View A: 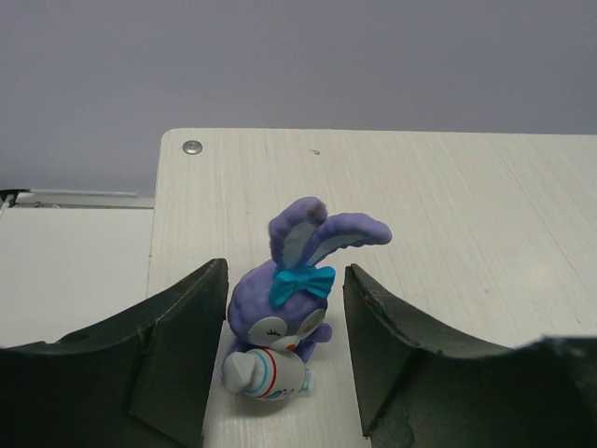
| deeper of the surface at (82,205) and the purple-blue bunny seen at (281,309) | the surface at (82,205) |
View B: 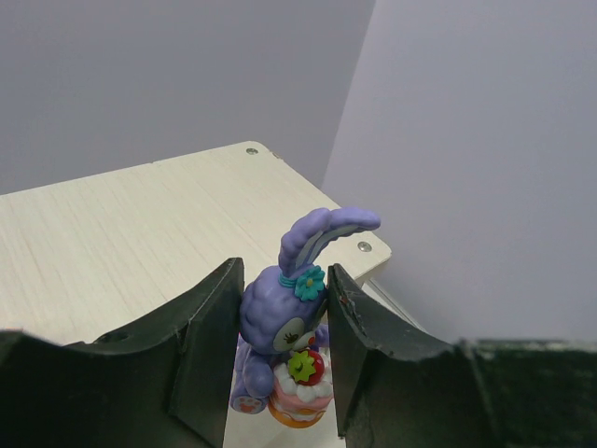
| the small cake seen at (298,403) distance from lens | 0.126 m |
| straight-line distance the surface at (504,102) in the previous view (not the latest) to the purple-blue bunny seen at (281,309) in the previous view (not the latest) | 0.551 m |
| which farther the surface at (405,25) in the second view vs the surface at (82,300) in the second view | the surface at (405,25) in the second view |
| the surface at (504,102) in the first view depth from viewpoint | 0.528 m |
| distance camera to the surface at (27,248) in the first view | 0.540 m |
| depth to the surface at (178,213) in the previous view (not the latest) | 0.198 m |
